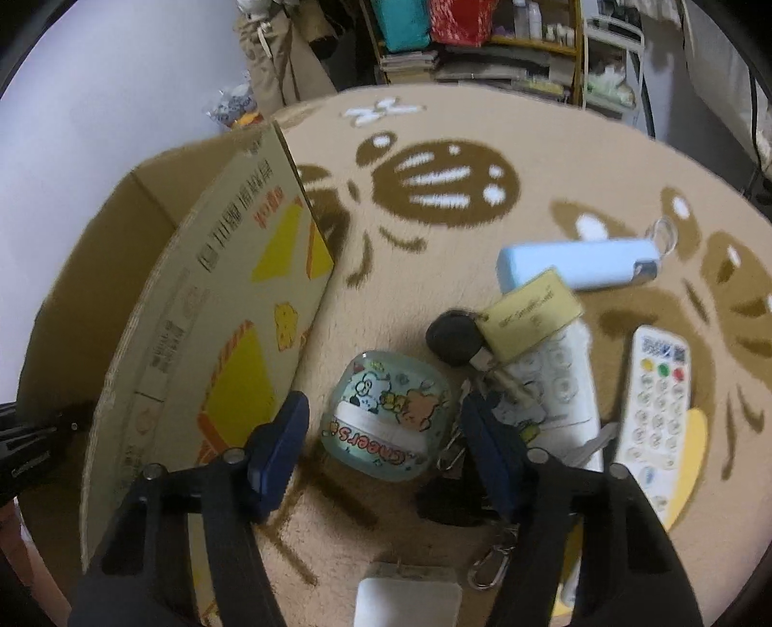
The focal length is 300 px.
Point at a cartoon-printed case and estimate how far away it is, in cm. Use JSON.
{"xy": [389, 422], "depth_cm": 11.6}
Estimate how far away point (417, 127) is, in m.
0.249
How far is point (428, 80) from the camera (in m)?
0.749
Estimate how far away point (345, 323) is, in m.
0.171
